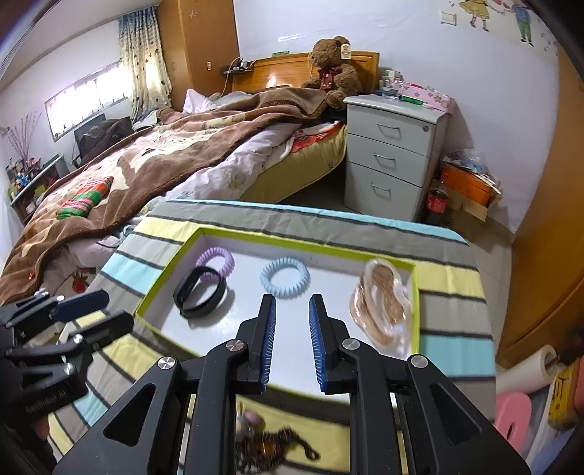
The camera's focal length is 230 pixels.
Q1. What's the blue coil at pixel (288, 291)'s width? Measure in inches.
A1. Maybe 2 inches.

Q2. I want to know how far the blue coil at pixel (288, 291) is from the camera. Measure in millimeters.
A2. Depth: 241 millimeters.

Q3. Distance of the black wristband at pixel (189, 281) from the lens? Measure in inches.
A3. Roughly 10 inches from the viewpoint.

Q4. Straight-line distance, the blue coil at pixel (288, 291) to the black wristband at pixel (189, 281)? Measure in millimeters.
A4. ~117 millimeters

